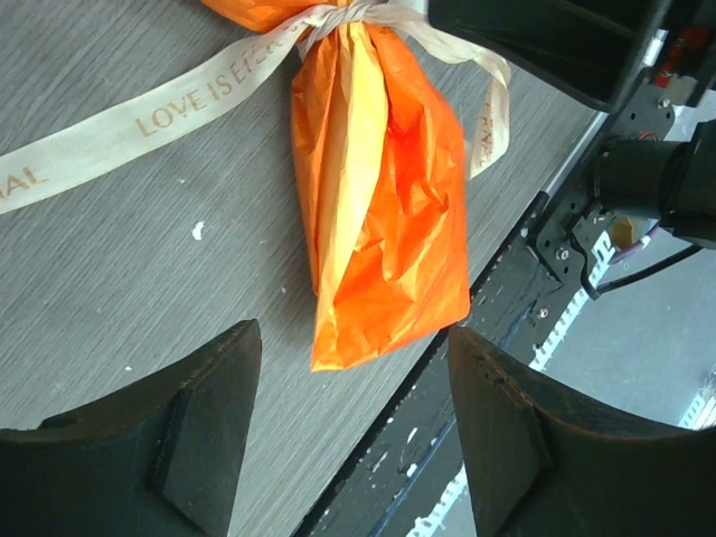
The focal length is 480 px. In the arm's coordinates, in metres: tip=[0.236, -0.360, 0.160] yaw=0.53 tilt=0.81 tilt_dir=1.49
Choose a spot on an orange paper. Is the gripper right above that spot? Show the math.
Orange paper: pixel (375, 123)
Spot straight below the gripper: (220, 250)
Error right in the picture ≈ 0.056 m
Error up in the picture ≈ 0.067 m
Picture right, in the arm's axes = (cos(yaw), sin(yaw)) = (cos(0.53), sin(0.53)) = (0.863, 0.506)
Picture up, in the arm's axes = (-sin(yaw), cos(yaw)) = (-0.506, 0.863)
Move = error right × picture right + error up × picture up = 0.056 × (0.863, 0.506) + 0.067 × (-0.506, 0.863) = (0.014, 0.086) m
Target = tip + move = (0.236, -0.360) + (0.014, 0.086) = (0.250, -0.274) m
Distance to move = √(0.014² + 0.086²) = 0.087 m
Lined up (within 0.02 m)? 0.087 ≥ 0.02, so no
